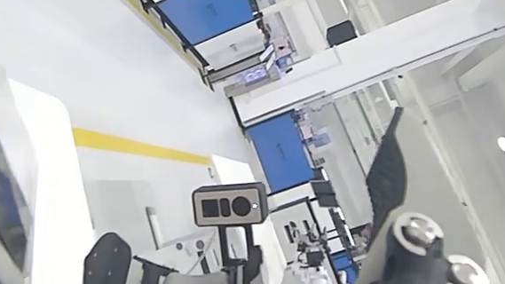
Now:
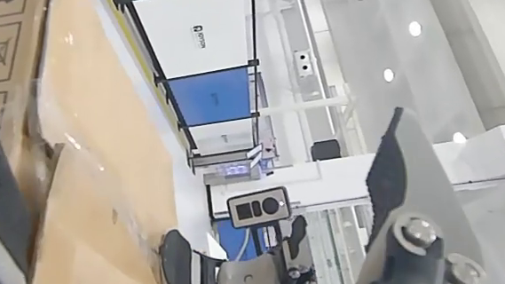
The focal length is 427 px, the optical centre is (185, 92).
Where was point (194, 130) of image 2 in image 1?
[201, 47]
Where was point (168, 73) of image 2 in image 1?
out of view
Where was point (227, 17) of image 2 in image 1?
out of view
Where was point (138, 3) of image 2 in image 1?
out of view
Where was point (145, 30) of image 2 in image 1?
out of view
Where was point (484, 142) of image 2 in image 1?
out of view
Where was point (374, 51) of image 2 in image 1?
out of view
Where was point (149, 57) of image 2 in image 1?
out of view
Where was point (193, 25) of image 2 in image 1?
out of view
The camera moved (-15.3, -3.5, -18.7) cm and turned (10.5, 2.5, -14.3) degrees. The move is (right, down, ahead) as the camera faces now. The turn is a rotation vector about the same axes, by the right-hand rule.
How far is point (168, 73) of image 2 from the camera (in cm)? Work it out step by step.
Same point in image 1: out of view, so can't triangulate
Depth by eye ~ 420.9 cm
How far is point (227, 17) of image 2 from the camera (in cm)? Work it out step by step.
Same point in image 1: out of view, so can't triangulate
Depth by eye ~ 357.2 cm
